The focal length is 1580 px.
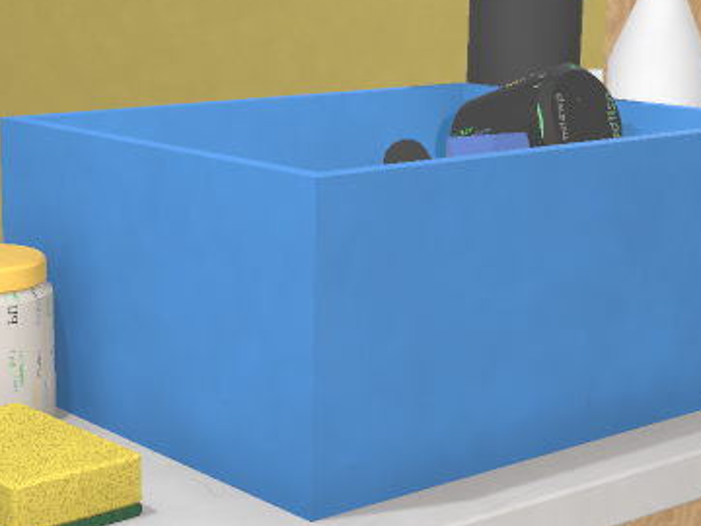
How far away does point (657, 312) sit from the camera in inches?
36.40

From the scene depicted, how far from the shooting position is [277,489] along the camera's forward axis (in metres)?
0.79

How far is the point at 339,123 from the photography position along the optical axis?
1122 millimetres

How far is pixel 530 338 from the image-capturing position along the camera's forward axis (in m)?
0.85

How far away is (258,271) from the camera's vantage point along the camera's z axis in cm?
77.7

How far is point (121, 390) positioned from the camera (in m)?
0.89

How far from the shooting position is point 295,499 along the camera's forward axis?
77.7 cm

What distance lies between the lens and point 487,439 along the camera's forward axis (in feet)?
2.77
